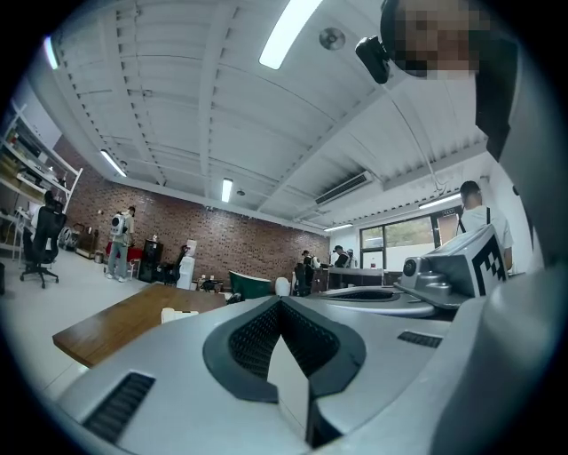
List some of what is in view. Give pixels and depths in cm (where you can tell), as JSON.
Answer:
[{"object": "telephone", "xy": [177, 314], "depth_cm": 38.2}, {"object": "table", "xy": [106, 327]}]

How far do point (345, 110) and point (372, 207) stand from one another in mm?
3083

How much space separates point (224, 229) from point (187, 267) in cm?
144.6

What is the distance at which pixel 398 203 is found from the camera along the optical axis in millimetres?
3085

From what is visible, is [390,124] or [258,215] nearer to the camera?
[390,124]

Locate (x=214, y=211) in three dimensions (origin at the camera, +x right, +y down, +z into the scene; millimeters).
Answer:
(-2052, -393, 3707)

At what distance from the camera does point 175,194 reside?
10.618 ft

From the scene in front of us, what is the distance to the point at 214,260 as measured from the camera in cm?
341.8

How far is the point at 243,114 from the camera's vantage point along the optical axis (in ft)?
4.772

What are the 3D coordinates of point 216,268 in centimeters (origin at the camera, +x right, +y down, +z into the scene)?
(-186.9, 121.7, 339.1)

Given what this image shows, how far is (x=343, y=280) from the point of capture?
5.282 feet

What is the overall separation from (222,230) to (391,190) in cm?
438.0

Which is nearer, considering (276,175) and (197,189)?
(276,175)

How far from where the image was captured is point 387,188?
7.599 feet

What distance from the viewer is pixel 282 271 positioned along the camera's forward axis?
4288mm

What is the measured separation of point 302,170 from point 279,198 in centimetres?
141.3

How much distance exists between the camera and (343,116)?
1356 mm

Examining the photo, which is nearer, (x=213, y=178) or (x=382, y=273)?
(x=382, y=273)
